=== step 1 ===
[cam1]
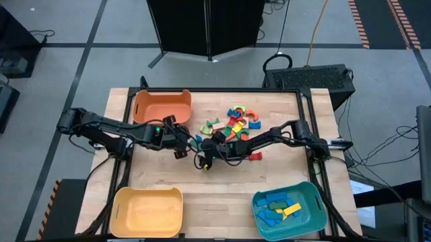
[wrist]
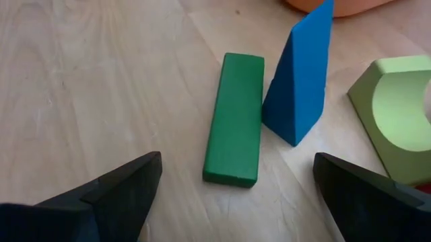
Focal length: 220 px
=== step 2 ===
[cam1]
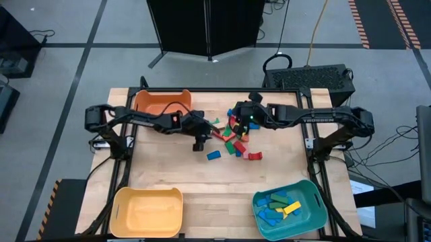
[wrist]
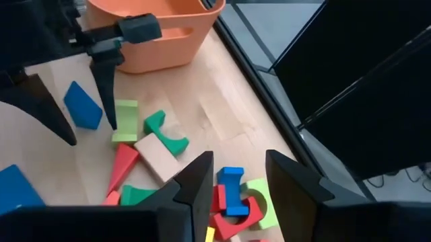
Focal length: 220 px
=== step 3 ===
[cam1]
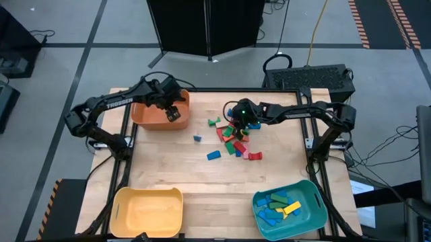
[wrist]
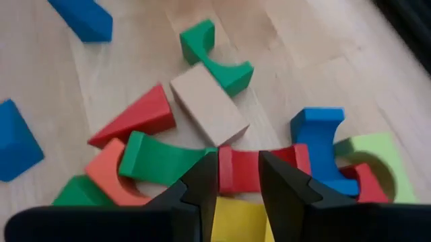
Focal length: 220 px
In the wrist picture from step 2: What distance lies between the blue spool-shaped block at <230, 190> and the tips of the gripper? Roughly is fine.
Around 0.20 m.
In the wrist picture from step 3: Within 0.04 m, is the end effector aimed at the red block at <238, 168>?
Yes.
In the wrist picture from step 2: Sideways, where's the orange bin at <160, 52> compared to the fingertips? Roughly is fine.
0.09 m to the left.
